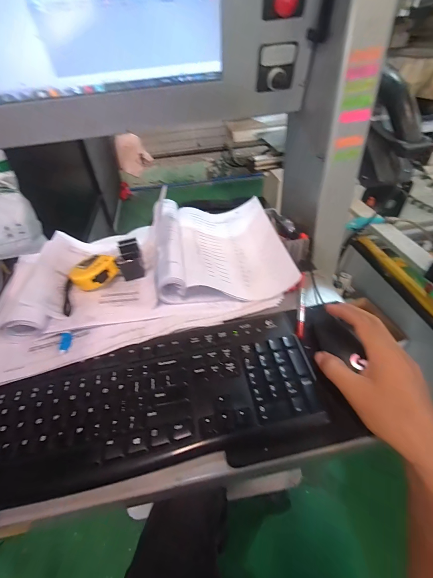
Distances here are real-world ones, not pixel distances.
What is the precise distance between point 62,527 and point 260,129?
2.582m

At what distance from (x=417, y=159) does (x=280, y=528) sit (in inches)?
78.19

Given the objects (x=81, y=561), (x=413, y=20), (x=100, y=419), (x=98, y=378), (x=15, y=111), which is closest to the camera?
(x=100, y=419)

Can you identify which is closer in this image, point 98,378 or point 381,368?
point 381,368

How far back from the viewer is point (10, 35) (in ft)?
1.030

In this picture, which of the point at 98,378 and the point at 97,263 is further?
the point at 97,263

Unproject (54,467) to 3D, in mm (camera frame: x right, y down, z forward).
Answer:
(-167, 183, 282)

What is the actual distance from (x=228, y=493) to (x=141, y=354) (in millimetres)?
945

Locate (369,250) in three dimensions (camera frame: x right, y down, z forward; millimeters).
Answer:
(760, -196, 1335)

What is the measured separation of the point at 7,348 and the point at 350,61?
59.7 cm

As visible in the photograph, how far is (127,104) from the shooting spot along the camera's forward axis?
384 millimetres

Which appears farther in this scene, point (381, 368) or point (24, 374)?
point (24, 374)

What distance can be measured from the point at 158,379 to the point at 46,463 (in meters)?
0.135

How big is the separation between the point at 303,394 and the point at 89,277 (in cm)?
34.7

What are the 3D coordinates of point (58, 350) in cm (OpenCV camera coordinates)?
(-21.5, 8.2, 36.3)

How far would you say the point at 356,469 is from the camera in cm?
110.7

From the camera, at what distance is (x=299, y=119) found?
0.464m

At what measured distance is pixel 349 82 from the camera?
351mm

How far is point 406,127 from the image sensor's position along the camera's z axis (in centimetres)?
39.5

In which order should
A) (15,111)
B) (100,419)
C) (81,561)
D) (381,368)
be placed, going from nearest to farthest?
1. (381,368)
2. (100,419)
3. (15,111)
4. (81,561)

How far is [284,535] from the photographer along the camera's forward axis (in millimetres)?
1091

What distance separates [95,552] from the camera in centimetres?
106.9

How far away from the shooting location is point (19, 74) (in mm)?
347
